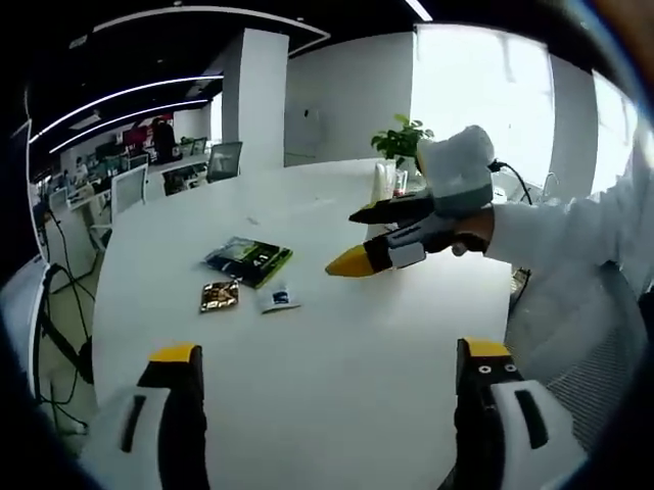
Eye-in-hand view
Is pixel column 431, row 188 or is pixel column 369, row 77 the farther one from the camera?
=> Pixel column 369, row 77 is deeper.
Which of pixel column 151, row 214 and pixel column 401, row 277 is at the front, depth-wise?
=> It's pixel column 401, row 277.
Can you tell how far pixel column 177, row 164 is from the camera (millimetres)?
=> Its depth is about 1880 mm.
Quick one: depth of pixel column 316, row 221 (millimetres)?
=> 542 mm, roughly.
